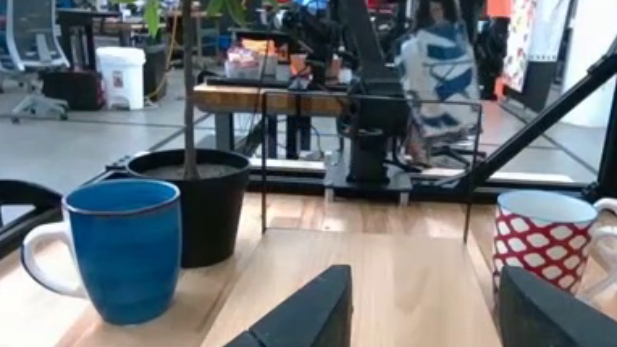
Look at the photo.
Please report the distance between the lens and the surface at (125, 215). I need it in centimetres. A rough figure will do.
~41 centimetres
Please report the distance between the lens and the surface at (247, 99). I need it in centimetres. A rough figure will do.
~186 centimetres
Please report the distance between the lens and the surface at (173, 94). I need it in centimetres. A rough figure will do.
~612 centimetres
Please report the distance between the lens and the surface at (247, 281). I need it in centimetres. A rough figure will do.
~42 centimetres
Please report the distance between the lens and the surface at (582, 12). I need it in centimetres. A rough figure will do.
~423 centimetres
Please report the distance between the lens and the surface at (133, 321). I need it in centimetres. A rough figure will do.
~44 centimetres
